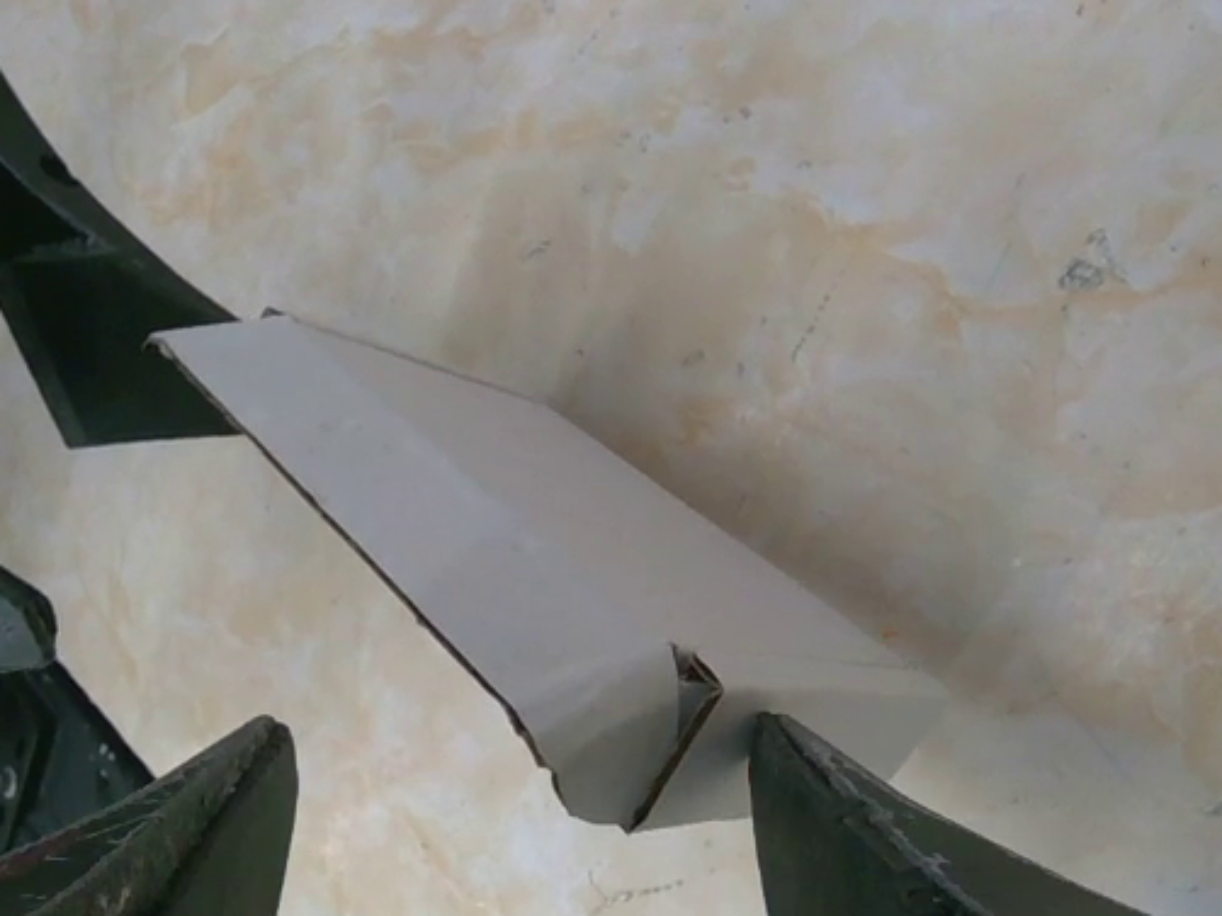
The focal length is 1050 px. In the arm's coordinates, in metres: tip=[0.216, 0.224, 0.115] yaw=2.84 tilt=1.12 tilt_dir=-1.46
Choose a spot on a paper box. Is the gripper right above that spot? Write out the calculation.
Paper box: at (611, 613)
Going straight down, the gripper lands at: (825, 722)
Gap right in the picture ≈ 0.013 m (measured in the arm's xy plane; from this camera angle, the point appears left of the landing spot)
Gap up in the picture ≈ 0.017 m
Picture right, in the arm's axes = (cos(yaw), sin(yaw)) = (cos(2.84), sin(2.84)) = (-0.955, 0.297)
Picture up, in the arm's axes = (-sin(yaw), cos(yaw)) = (-0.297, -0.955)
Move = gap right · picture right + gap up · picture up = 0.013 · (-0.955, 0.297) + 0.017 · (-0.297, -0.955) = (-0.017, -0.012) m
New position = tip + move = (0.216, 0.224) + (-0.017, -0.012) = (0.199, 0.212) m
Length of the move = √((-0.017)² + (-0.012)²) = 0.021 m
Lined up (within 0.02 m)? 0.021 ≥ 0.02, so no
